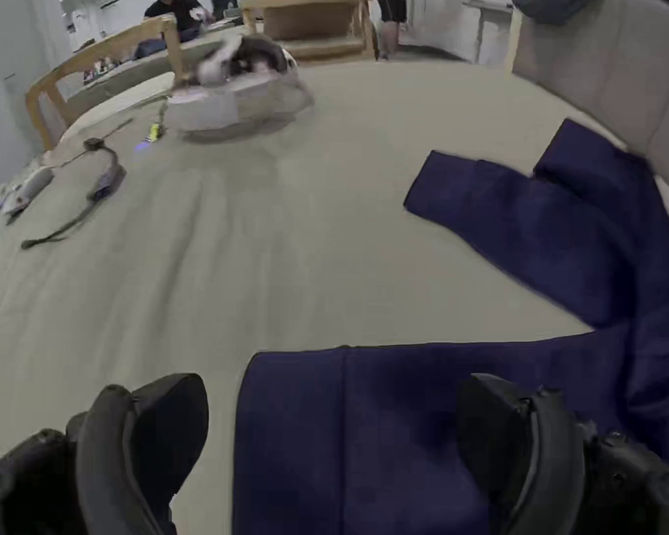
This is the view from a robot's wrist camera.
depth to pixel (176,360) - 13.5 cm
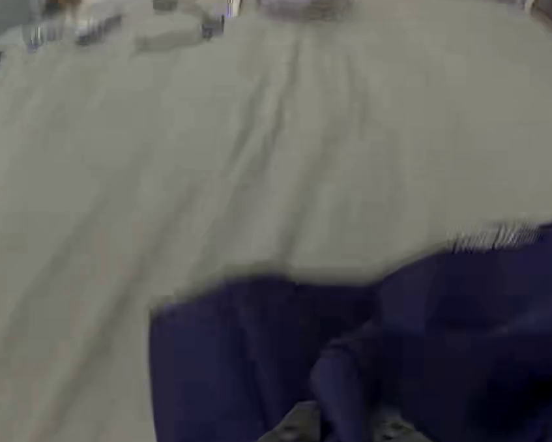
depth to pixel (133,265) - 28.1 cm
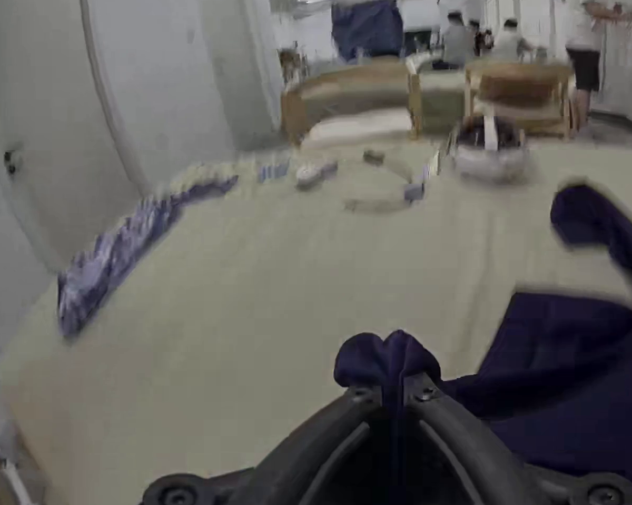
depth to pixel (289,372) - 32.1 cm
